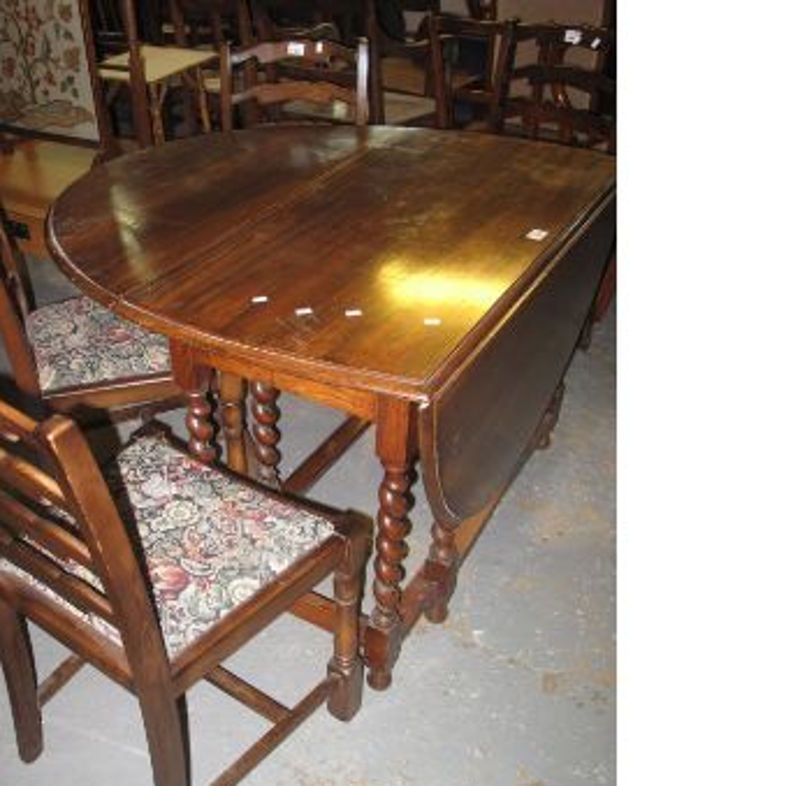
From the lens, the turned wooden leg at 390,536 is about 2.3m away.
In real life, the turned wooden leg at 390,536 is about 0.6m long.
